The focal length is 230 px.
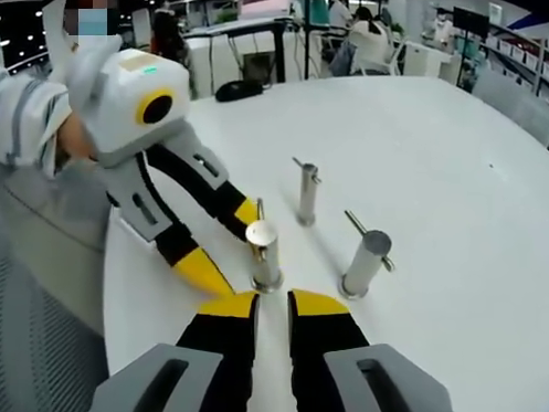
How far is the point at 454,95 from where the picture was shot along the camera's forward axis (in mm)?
575

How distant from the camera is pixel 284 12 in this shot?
491 millimetres

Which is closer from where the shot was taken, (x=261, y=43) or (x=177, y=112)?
(x=177, y=112)

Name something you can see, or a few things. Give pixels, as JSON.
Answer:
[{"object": "striped sleeve", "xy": [1, 107]}]

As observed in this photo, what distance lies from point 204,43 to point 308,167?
2080 millimetres

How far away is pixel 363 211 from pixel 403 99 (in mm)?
431

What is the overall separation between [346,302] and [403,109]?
45.4 centimetres

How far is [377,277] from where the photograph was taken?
0.596 ft

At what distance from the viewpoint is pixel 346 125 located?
0.37 meters

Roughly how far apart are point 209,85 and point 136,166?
2060 mm

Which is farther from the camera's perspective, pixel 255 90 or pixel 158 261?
pixel 255 90

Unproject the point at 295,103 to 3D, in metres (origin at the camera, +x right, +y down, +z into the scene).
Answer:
(0.044, -0.208, 0.444)

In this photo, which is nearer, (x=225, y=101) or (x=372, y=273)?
(x=372, y=273)

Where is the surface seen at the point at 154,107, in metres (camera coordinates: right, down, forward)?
(-0.071, -0.057, 0.117)

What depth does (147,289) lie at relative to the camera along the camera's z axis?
0.18 meters

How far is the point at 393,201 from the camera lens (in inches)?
9.57

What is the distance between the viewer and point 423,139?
0.34m

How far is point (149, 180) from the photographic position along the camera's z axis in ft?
0.50
